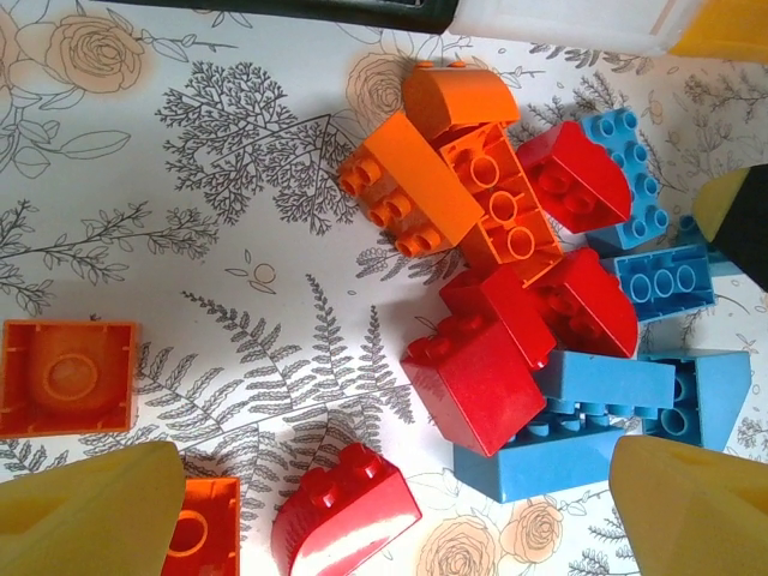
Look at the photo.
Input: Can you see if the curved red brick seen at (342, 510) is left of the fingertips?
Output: Yep
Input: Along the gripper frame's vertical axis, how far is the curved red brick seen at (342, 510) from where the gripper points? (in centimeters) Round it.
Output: Go 5 centimeters down.
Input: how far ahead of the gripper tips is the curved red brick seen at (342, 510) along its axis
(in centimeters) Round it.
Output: The curved red brick seen at (342, 510): 3 centimeters.
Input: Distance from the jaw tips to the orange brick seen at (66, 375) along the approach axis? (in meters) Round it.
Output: That'd be 0.04 meters.
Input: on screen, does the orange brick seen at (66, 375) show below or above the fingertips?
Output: The orange brick seen at (66, 375) appears above the fingertips in the 2D image.
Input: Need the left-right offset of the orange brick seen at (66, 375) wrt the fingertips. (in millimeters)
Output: It comes to 93 millimeters to the left.
